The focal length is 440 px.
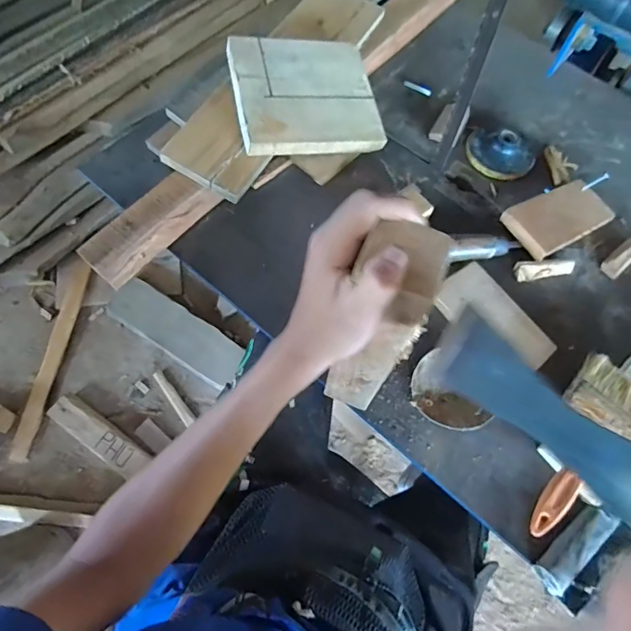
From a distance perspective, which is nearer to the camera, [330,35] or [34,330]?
[330,35]

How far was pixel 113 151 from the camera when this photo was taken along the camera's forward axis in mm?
581

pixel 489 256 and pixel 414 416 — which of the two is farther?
pixel 489 256

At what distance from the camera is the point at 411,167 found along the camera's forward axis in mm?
593

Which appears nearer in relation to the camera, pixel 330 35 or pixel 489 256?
pixel 489 256

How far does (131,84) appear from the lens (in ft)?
4.241

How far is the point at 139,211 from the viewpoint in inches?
20.19

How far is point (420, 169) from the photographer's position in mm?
591

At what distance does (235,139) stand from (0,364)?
1.108 m

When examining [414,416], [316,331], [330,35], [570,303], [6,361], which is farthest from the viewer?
[6,361]

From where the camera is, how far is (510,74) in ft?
2.177

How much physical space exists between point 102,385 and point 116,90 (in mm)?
838

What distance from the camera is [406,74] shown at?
2.163 ft

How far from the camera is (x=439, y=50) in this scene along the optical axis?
678 mm

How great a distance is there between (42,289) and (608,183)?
4.631ft

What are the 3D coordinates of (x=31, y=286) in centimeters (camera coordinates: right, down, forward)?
(-82.9, -8.4, 129.7)

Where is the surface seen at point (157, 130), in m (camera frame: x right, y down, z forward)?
(-0.206, -0.240, 0.577)

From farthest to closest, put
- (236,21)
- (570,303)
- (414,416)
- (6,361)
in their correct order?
(236,21), (6,361), (570,303), (414,416)

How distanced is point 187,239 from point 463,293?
32.7 cm

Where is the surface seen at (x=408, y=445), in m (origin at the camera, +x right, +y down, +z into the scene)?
(0.094, 0.132, 0.450)

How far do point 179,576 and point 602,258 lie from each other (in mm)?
578

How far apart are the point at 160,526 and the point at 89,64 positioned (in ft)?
4.436

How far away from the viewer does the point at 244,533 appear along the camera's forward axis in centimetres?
38.3
